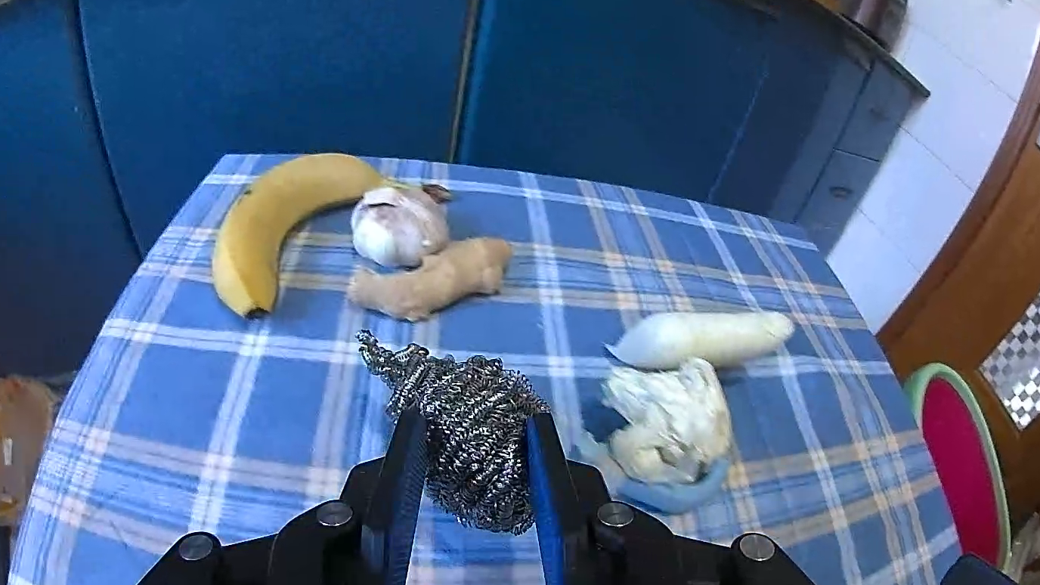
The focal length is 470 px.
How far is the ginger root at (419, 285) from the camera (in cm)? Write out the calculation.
Real span ≈ 8.5 cm
Edges: (356, 303), (507, 262)
Span in the image = √((507 - 356)² + (303 - 262)²) = 156 px
Distance = focal length × real span / span in the image = 470 × 8.5 / 156 = 25.6 cm
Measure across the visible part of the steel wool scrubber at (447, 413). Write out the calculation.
Real span ≈ 3.9 cm
Edges: (430, 495), (459, 362)
Span in the image = √((459 - 430)² + (495 - 362)²) = 136 px
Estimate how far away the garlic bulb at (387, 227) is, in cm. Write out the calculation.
Real span ≈ 5.3 cm
Edges: (351, 227), (447, 227)
Span in the image = 447 - 351 = 96 px
Distance = focal length × real span / span in the image = 470 × 5.3 / 96 = 25.9 cm
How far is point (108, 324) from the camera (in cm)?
20.0
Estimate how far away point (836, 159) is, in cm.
79.8
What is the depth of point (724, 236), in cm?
34.9
